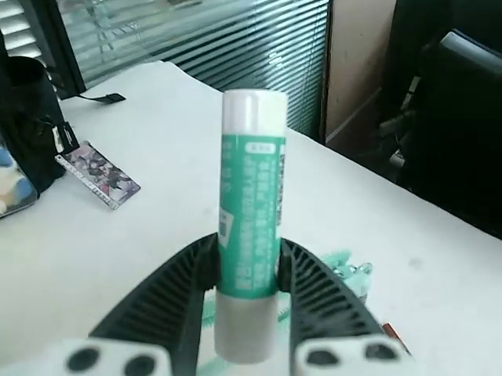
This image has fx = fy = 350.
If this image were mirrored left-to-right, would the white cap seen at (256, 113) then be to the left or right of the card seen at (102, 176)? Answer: left
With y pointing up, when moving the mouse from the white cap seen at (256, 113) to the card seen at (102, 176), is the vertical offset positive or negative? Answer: negative
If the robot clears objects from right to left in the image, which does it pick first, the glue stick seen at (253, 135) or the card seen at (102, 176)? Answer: the glue stick
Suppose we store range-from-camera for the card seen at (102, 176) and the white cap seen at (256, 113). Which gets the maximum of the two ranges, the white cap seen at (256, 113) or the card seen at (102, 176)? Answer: the card
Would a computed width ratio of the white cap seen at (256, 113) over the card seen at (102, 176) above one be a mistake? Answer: yes
